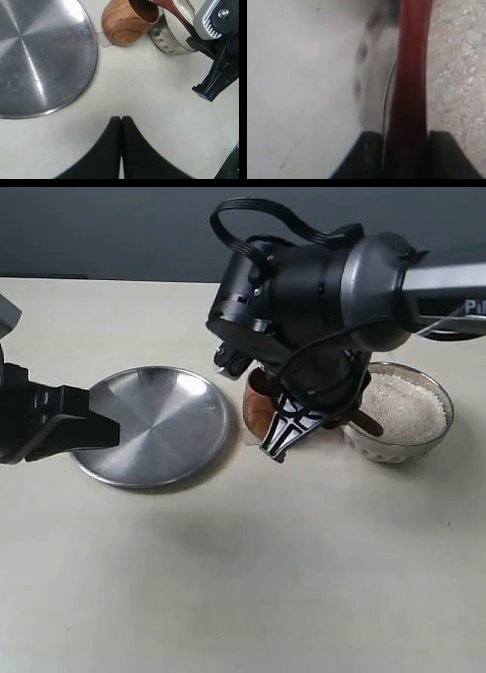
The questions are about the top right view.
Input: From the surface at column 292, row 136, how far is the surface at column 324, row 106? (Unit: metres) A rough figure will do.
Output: 0.02
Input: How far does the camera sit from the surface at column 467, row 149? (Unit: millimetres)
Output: 209
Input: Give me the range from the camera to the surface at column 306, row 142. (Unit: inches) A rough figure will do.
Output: 9
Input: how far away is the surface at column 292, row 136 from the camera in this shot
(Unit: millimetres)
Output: 225
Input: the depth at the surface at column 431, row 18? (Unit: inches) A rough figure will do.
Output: 7
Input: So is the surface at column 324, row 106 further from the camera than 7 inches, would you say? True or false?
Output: True
